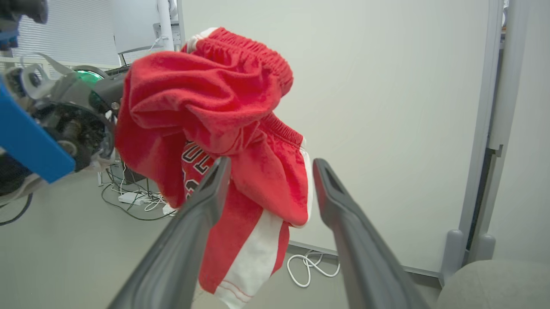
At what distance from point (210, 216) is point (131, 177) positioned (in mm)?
2026

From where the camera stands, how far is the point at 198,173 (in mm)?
143

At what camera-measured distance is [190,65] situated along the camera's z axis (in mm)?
109

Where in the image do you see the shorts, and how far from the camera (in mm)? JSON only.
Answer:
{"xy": [215, 128], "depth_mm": 98}

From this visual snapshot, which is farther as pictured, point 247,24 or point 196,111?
point 247,24

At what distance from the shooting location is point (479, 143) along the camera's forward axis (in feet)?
1.731

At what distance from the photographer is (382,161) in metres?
0.639

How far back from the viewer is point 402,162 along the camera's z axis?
24.29 inches

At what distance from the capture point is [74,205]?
145.0 cm

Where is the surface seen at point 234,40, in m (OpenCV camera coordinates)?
(-0.023, -0.070, 0.128)

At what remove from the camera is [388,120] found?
0.605 meters

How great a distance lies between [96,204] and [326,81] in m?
1.716

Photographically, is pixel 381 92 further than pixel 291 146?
Yes

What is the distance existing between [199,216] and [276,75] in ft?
0.268

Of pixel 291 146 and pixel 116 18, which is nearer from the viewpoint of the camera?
pixel 291 146

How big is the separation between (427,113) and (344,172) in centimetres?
28.5

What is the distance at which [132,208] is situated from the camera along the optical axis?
4.435ft

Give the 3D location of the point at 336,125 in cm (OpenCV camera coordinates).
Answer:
(20.5, -9.2, 67.0)
